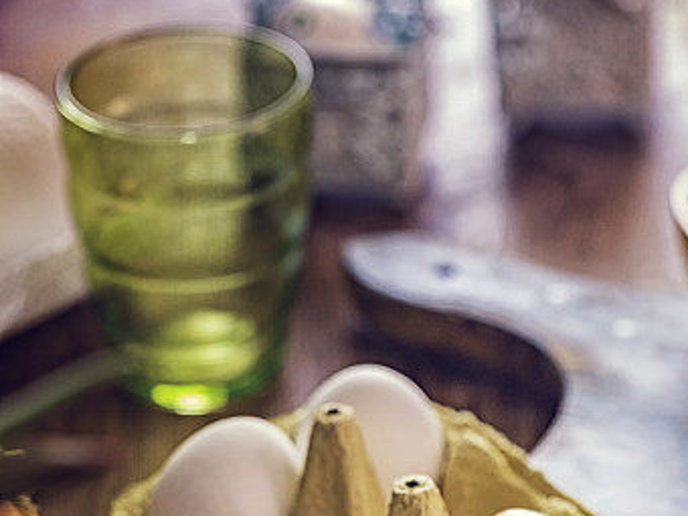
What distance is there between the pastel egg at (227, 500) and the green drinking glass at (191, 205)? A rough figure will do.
~14cm
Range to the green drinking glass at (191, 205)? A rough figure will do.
~101cm
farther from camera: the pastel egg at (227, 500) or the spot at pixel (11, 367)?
The spot at pixel (11, 367)
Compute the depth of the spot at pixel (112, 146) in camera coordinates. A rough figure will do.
~100cm
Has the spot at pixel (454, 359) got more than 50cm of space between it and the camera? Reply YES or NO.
YES
